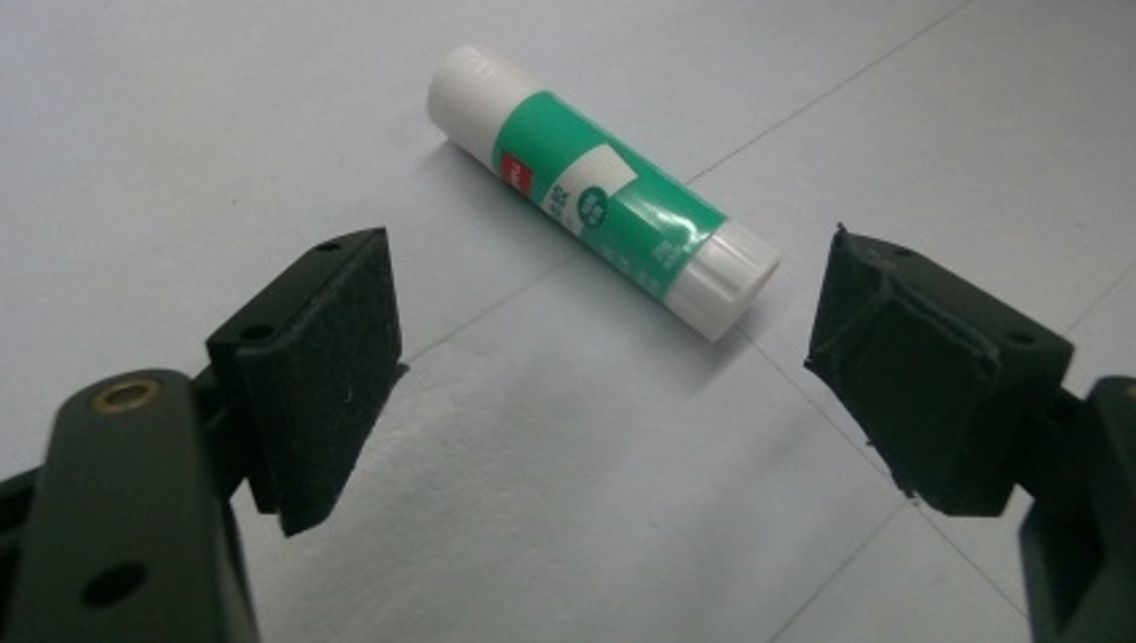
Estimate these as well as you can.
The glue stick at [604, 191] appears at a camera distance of 13.1 centimetres.
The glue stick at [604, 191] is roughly 2.3 centimetres across.
